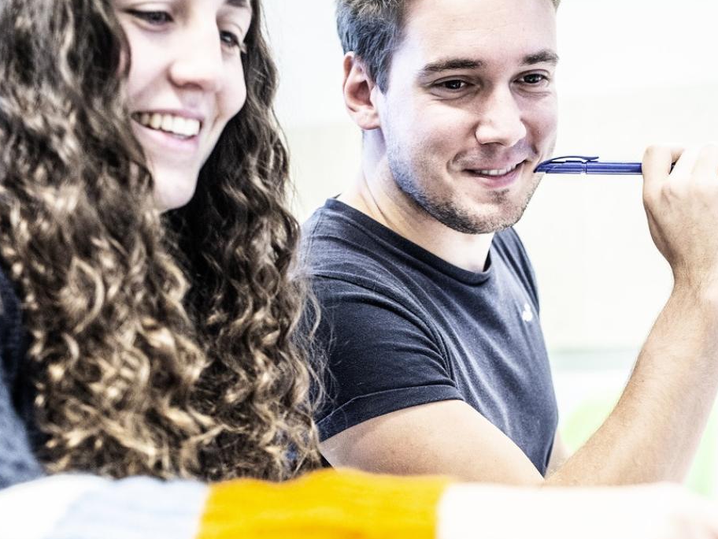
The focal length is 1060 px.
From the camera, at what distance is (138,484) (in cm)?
44

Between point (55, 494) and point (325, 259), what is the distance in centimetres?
72

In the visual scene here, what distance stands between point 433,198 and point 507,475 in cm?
35

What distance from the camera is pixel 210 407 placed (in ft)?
2.51

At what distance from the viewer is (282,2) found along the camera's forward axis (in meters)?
3.51

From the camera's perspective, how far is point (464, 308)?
3.99 feet

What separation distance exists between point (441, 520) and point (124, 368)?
0.31 m

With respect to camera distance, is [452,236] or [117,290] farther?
[452,236]

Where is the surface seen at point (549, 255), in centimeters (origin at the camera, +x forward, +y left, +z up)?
(438, -80, 6)

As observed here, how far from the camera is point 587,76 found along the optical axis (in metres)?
4.19

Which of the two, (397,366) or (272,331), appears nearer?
(272,331)

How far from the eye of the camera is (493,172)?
1.19m

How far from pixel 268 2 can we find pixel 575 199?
3.25 meters

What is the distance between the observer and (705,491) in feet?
11.0

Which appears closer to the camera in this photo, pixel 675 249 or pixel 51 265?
pixel 51 265

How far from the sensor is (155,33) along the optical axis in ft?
2.29

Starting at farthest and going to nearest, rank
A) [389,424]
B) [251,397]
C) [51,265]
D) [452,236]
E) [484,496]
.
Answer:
[452,236], [389,424], [251,397], [51,265], [484,496]

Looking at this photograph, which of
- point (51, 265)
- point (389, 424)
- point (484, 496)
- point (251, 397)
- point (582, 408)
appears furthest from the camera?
point (582, 408)

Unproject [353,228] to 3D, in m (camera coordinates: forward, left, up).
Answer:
(1.19, 0.01, 0.05)

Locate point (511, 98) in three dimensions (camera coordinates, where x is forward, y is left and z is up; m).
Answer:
(1.17, -0.17, 0.19)

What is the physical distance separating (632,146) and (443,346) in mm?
3398

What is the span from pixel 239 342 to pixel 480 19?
0.52m

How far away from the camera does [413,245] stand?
1184 mm
